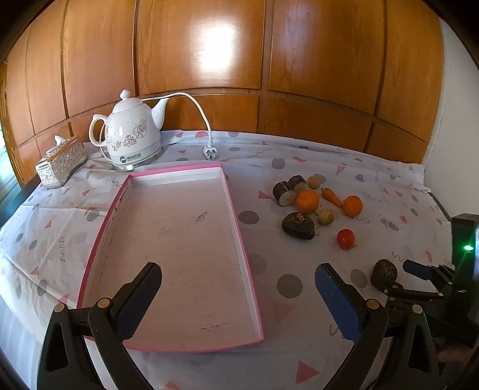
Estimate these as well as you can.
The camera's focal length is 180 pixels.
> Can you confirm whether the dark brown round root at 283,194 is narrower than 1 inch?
no
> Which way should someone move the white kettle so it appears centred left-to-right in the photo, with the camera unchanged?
right
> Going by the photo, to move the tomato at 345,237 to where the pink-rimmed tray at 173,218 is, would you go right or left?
left
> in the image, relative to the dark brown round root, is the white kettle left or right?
left
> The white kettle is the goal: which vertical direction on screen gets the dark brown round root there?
up
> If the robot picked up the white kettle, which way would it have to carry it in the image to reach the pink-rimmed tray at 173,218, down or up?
down
